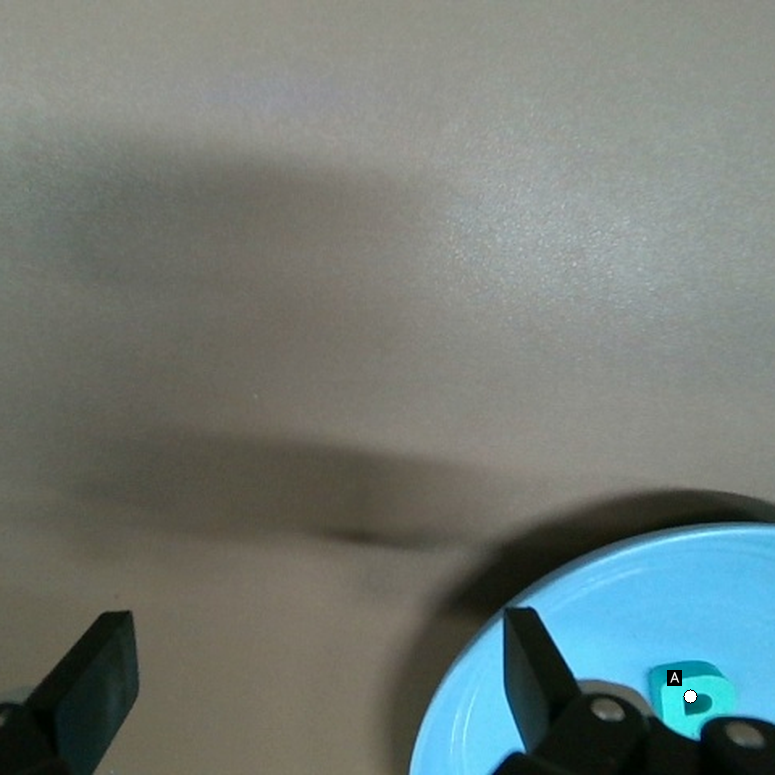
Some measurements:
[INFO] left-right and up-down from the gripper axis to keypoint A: 12.6 cm right, 5.4 cm down
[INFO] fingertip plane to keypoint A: 4.6 cm
